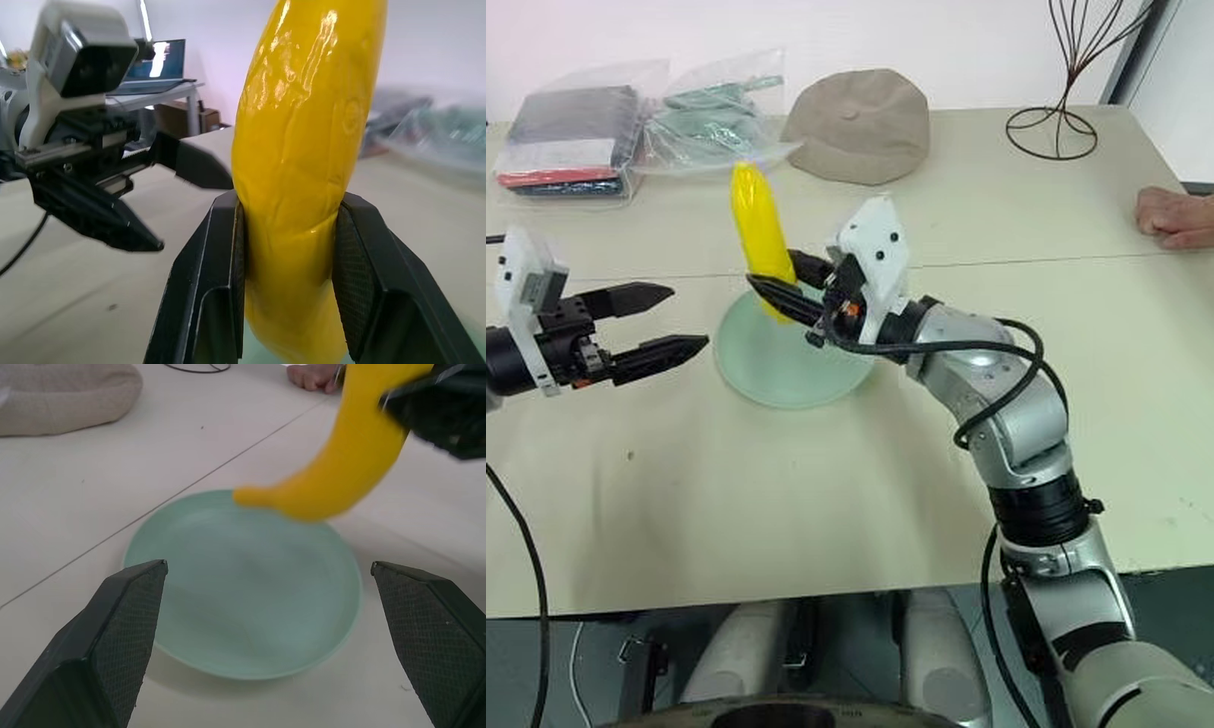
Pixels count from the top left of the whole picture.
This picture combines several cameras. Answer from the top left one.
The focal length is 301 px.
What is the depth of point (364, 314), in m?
0.061
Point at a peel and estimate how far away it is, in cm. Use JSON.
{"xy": [305, 144], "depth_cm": 6.6}
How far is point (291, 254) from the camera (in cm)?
7.3
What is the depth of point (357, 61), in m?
0.065
